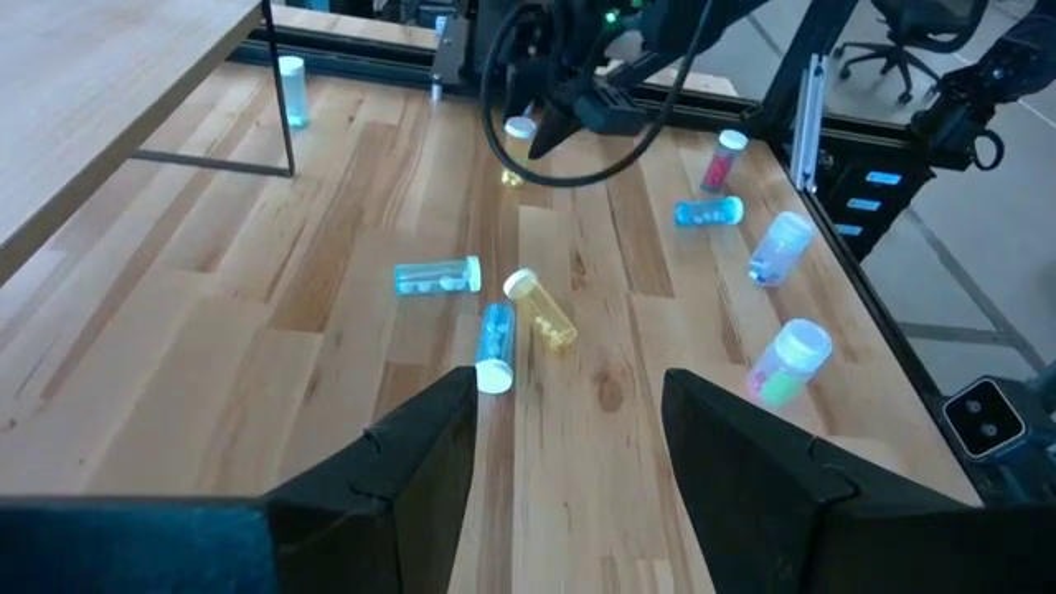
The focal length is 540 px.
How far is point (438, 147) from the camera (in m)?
0.547
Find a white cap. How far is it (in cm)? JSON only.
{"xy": [492, 370], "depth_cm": 34.1}
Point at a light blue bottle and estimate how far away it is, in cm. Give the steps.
Location: (720, 212)
Opposite edges: (675, 213), (742, 209)
Apparent size = sqrt((742 - 675)**2 + (213 - 209)**2) = 67 px
Real size ~ 6.8 cm
Depth = focal length * real size / apparent size = 540 * 6.8 / 67 = 54.8 cm
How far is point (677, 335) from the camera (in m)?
0.417
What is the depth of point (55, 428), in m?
0.292
